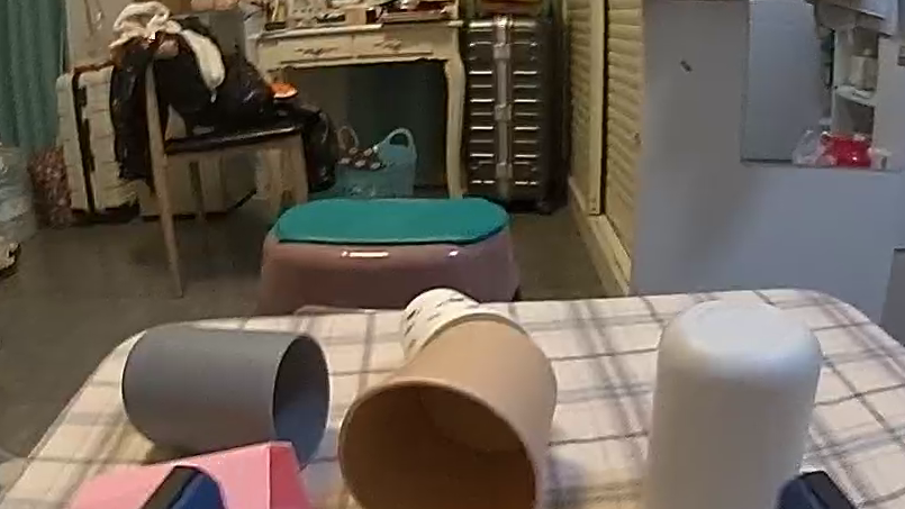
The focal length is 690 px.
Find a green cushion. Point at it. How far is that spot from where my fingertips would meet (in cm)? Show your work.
Where the fingertips would meet: at (496, 460), depth ≈ 13.1 cm
Green cushion: at (394, 221), depth ≈ 88.3 cm
Ahead = object depth - fingertip depth = 88.3 - 13.1 = 75.2 cm
Right of the fingertips ≈ -13.3 cm
Down from the fingertips ≈ -10.9 cm
Straight-line distance = √(ahead² + right² + down²) = √(75.2² + (-13.3)² + (-10.9)²) = 77.1 cm
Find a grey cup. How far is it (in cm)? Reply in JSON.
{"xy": [222, 385], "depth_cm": 31.8}
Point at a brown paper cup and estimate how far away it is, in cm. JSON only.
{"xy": [452, 428], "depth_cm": 34.5}
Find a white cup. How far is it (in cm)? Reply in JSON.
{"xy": [730, 430], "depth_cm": 24.9}
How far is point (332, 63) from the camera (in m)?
2.286
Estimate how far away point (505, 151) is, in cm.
237.9
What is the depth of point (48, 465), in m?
0.328
